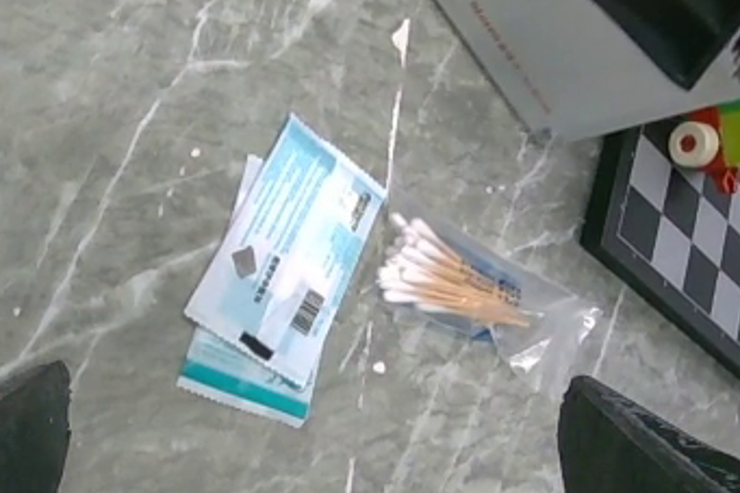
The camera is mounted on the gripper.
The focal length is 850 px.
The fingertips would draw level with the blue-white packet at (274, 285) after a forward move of one hundred forty millimetres.
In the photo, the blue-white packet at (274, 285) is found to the left of the gripper.
